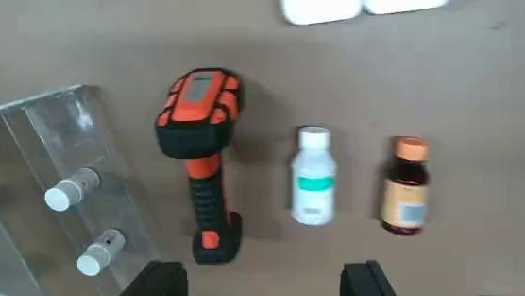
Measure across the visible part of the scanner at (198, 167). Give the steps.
True size ≈ 19.9 cm
Edges: (197, 263), (200, 68)
Size in pixels = √((200 − 197)² + (263 − 68)²) = 195 px
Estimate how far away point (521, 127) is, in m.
0.382
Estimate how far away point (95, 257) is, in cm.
41.0
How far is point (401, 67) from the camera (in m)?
0.370
